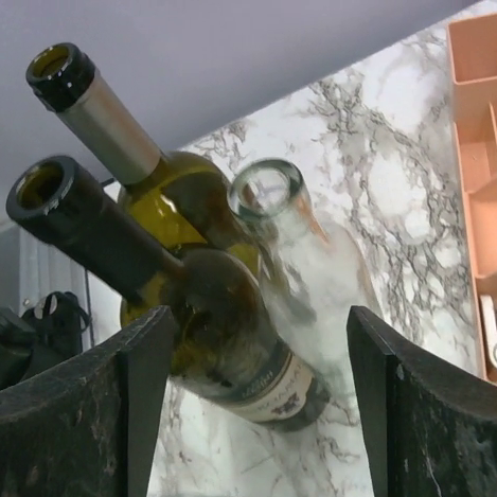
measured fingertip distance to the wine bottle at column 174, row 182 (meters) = 0.132
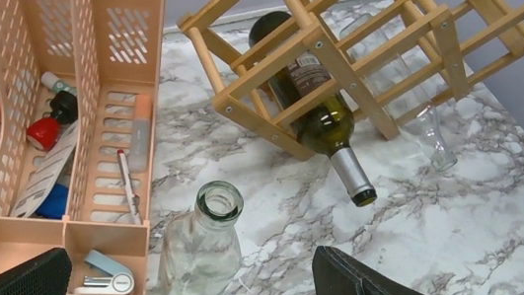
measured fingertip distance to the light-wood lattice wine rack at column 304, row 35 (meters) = 0.308
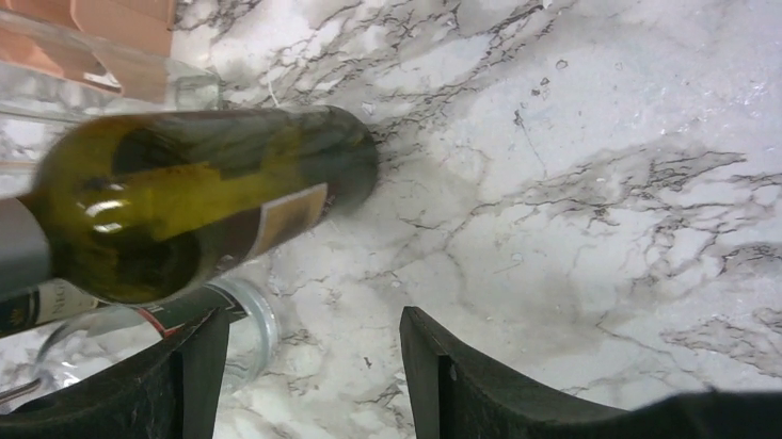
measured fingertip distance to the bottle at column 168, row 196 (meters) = 0.065
